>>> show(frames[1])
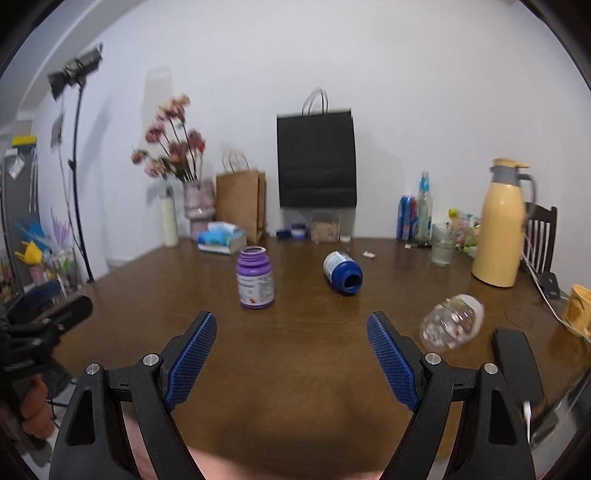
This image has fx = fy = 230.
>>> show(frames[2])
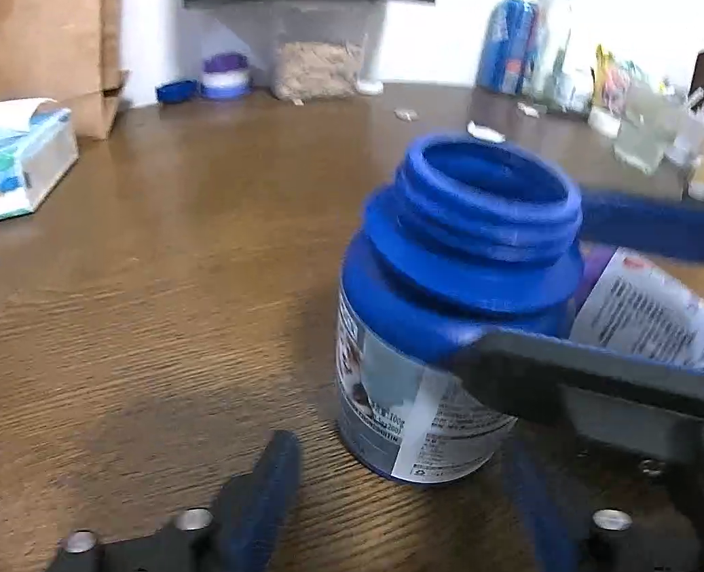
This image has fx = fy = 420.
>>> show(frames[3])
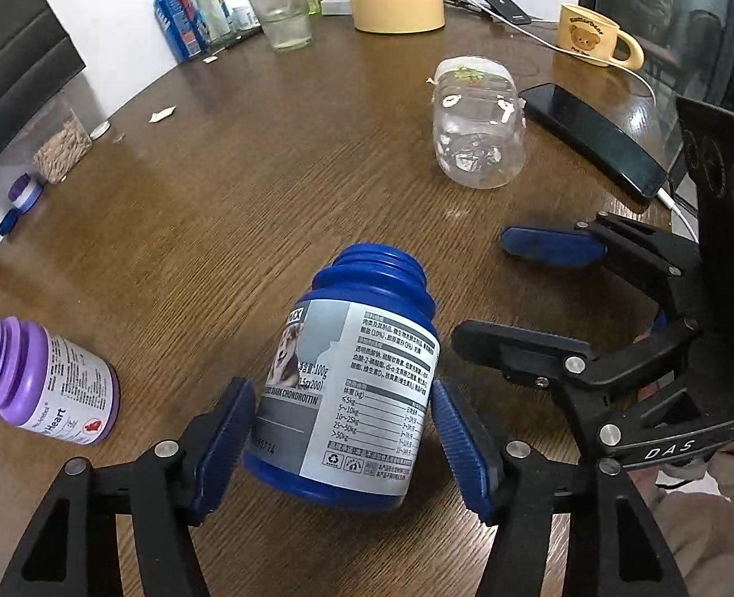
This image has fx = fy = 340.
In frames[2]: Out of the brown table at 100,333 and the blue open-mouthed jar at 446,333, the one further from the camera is the brown table.
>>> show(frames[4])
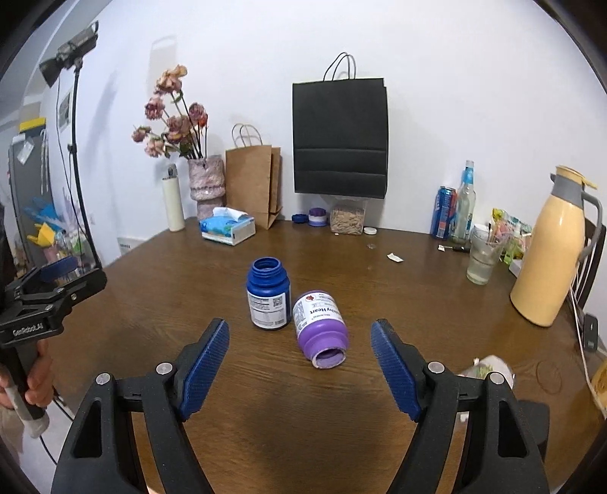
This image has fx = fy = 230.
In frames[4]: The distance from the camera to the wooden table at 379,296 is 16 in.
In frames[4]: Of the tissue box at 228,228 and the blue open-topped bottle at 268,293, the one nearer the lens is the blue open-topped bottle.
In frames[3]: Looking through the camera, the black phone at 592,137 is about 8 in away.
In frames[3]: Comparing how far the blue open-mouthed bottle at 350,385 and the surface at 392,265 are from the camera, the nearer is the blue open-mouthed bottle at 350,385.
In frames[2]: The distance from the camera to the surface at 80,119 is 13 in.
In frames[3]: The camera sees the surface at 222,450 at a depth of 3 in.
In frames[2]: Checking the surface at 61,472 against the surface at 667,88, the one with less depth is the surface at 61,472.
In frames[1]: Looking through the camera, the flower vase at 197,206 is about 32 in away.
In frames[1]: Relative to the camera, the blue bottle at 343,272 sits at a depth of 16 in.
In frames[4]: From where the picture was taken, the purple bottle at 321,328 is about 10 in away.
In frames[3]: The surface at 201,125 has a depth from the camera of 12 in.
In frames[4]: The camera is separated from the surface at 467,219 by 23 in.
